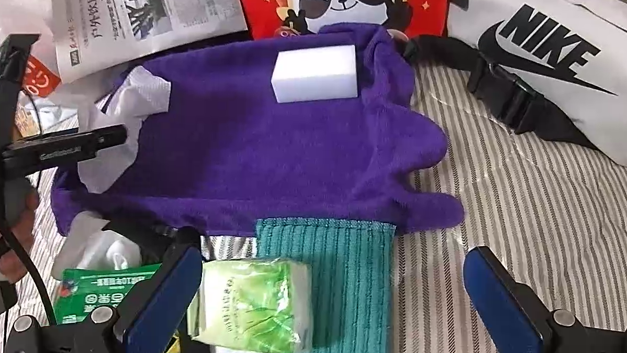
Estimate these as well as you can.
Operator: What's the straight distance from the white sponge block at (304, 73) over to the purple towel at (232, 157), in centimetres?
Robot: About 10.3 centimetres, straight-line.
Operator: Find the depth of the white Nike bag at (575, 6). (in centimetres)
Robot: 19.6 centimetres, roughly.
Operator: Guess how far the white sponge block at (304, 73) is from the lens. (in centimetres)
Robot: Roughly 29.5 centimetres from the viewpoint.
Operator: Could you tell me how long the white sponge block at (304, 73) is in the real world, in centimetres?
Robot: 8.1 centimetres, roughly.
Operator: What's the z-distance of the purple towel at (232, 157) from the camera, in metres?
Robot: That's 0.282 metres.
